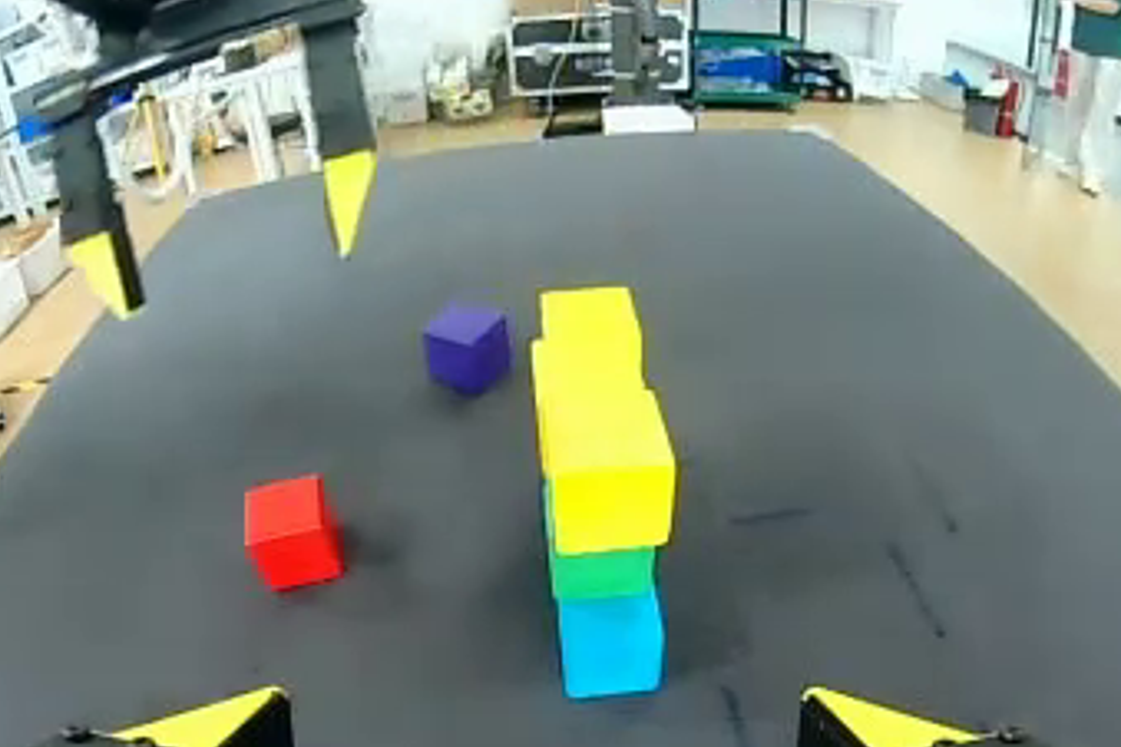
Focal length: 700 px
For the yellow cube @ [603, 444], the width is 0.030 metres.
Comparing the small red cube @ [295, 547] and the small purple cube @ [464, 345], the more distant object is the small purple cube.
